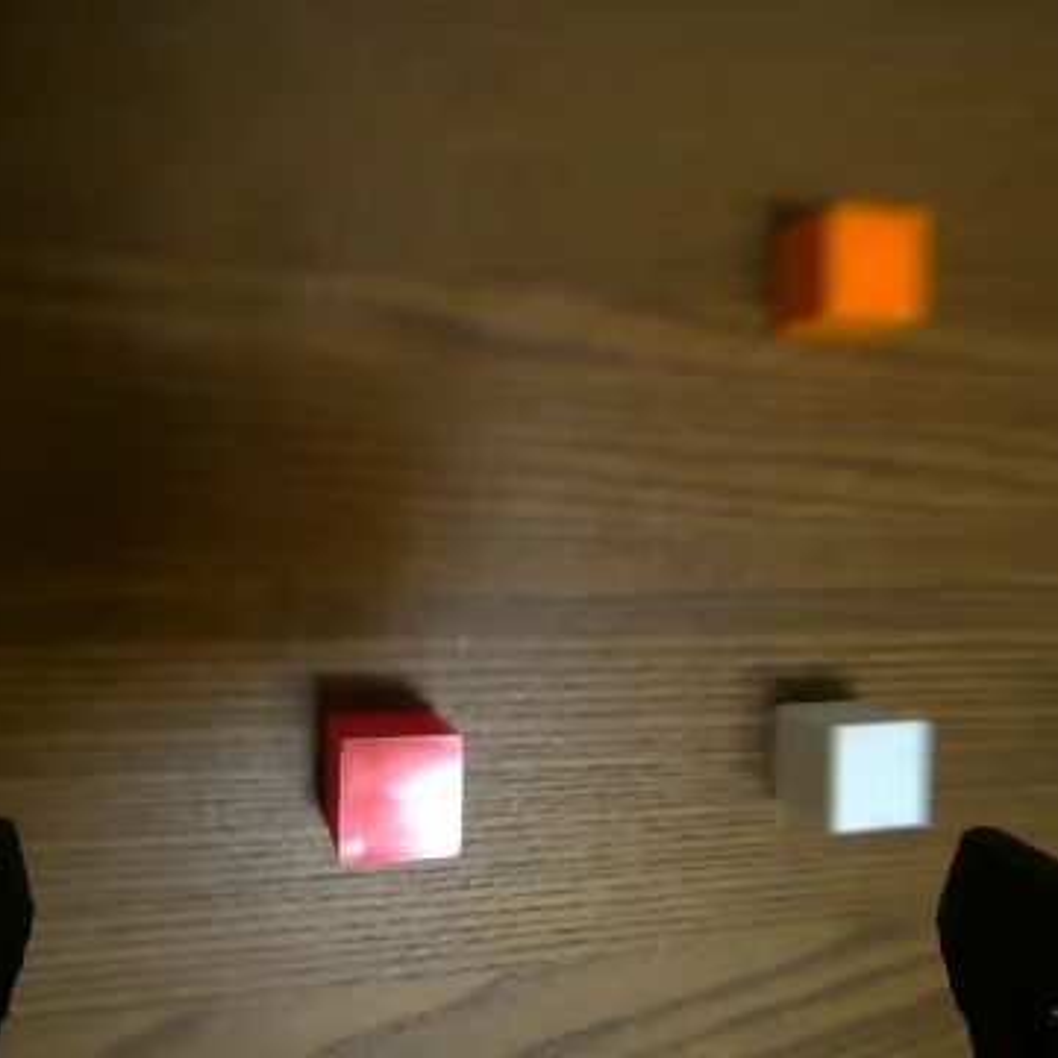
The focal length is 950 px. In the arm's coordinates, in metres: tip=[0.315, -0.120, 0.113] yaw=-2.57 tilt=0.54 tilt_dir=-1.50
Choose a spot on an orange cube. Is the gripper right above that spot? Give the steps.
Orange cube: pixel (856, 248)
Going straight down, the gripper lands at: (332, 687)
Error right in the picture ≈ 0.115 m
Error up in the picture ≈ 0.105 m
Picture right, in the arm's axes = (cos(yaw), sin(yaw)) = (cos(-2.57), sin(-2.57)) = (-0.841, -0.541)
Picture up, in the arm's axes = (-sin(yaw), cos(yaw)) = (0.541, -0.841)
Move = error right · picture right + error up · picture up = 0.115 · (-0.841, -0.541) + 0.105 · (0.541, -0.841) = (-0.040, -0.151) m
Target = tip + move = (0.315, -0.120) + (-0.040, -0.151) = (0.275, -0.271) m
Length of the move = √((-0.040)² + (-0.151)²) = 0.156 m
Lined up (within 0.02 m)? 0.156 ≥ 0.02, so no
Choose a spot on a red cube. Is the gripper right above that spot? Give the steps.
Red cube: pixel (392, 750)
Going straight down, the gripper lands at: (332, 687)
Error right in the picture ≈ 0.010 m
Error up in the picture ≈ -0.009 m
Picture right, in the arm's axes = (cos(yaw), sin(yaw)) = (cos(-2.57), sin(-2.57)) = (-0.841, -0.541)
Picture up, in the arm's axes = (-sin(yaw), cos(yaw)) = (0.541, -0.841)
Move = error right · picture right + error up · picture up = 0.010 · (-0.841, -0.541) + (-0.009) · (0.541, -0.841) = (-0.013, 0.002) m
Target = tip + move = (0.315, -0.120) + (-0.013, 0.002) = (0.302, -0.118) m
Length of the move = √((-0.013)² + 0.002²) = 0.013 m
Lined up (within 0.02 m)? 0.013 < 0.02, so yes
